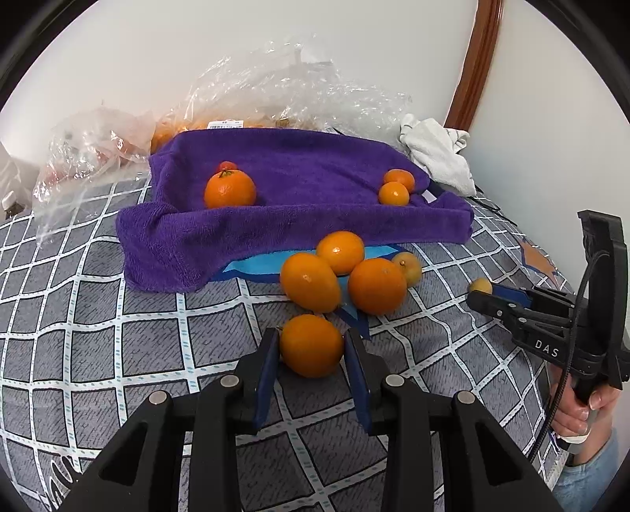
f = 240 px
Looking at the picture, what's the actual width of the large orange at 307,279? No need to be exact.
=> Approximately 41 mm
Of the two, the large orange at 307,279 and the purple towel, which one is farther back?
=> The purple towel
Measure how far the purple towel at 318,184 and the large orange at 307,279 are from each other. No need to be exact.
=> Approximately 161 mm
